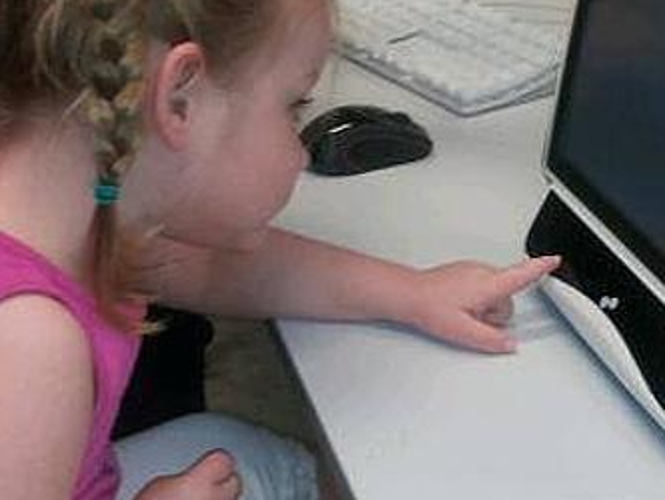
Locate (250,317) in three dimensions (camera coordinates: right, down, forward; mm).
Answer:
(-50, 41, 1018)

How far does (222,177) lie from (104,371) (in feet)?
0.39

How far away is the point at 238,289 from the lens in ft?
3.32

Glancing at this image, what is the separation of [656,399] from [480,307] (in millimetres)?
132

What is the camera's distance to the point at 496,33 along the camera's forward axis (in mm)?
1314

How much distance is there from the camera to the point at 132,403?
4.47 ft

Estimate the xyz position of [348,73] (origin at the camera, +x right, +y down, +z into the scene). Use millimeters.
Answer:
(13, -140, 1300)

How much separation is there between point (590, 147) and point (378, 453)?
0.25m

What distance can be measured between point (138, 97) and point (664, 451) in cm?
33

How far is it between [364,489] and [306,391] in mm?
104

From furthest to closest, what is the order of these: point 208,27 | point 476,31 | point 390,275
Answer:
point 476,31 > point 390,275 > point 208,27

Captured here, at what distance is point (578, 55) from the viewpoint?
100cm

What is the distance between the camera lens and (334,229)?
108 cm

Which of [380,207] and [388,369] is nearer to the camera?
[388,369]

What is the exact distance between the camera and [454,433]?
0.88m

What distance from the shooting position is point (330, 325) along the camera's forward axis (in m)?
0.98

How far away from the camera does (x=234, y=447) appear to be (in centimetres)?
115

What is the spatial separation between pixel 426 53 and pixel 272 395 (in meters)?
0.76

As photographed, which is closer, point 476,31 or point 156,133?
point 156,133

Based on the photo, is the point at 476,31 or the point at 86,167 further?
the point at 476,31

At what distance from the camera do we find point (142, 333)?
93 centimetres

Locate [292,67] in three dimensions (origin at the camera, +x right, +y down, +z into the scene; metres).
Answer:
(-0.02, -0.10, 0.88)

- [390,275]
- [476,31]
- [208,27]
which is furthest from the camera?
[476,31]
